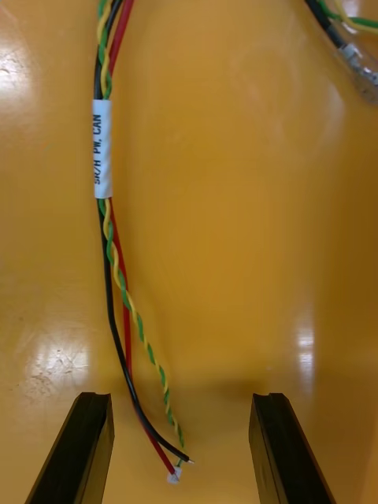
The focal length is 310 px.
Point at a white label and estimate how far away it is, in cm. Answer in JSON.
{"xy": [101, 150], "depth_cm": 7.7}
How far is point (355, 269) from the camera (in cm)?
9.5
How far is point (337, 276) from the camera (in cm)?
9.5
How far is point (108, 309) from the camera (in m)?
0.098
